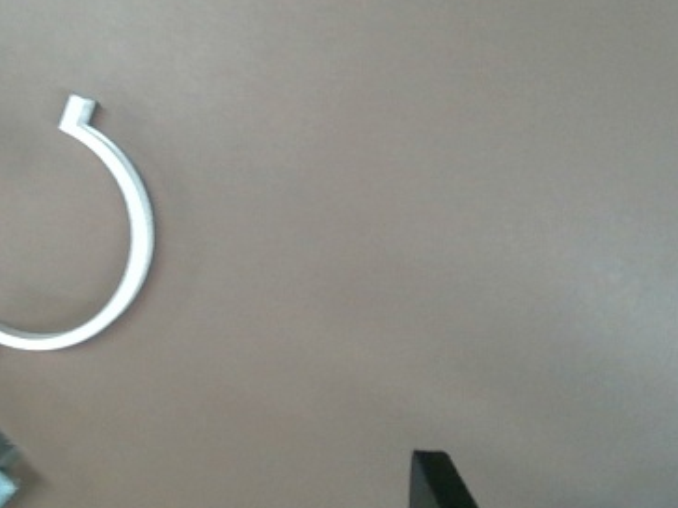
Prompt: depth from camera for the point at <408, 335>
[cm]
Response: The depth is 50.6 centimetres.

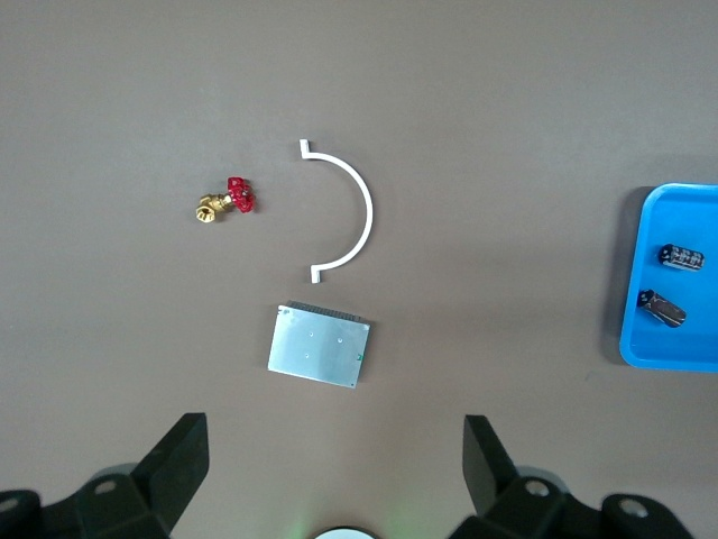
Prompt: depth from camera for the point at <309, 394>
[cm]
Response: The depth is 67.0 centimetres.

